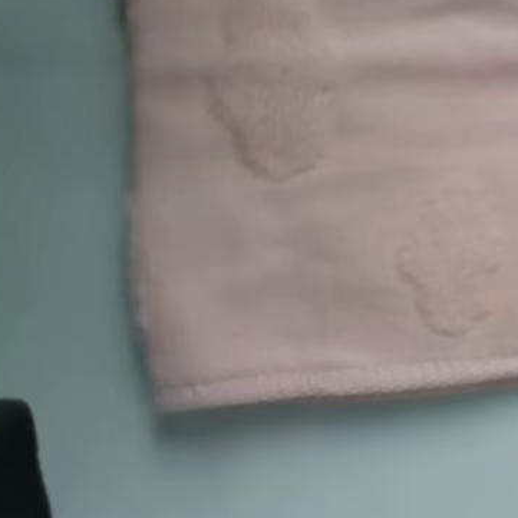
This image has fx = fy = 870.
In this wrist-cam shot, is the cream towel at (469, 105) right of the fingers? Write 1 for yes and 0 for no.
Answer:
1
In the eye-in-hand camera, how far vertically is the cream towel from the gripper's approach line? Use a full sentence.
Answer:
To bring the jaws onto the cream towel vertically in the wrist view, the gripper should travel 12 millimetres up.
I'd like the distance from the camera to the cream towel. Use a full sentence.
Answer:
In camera coordinates, the cream towel has a depth of 219 millimetres.
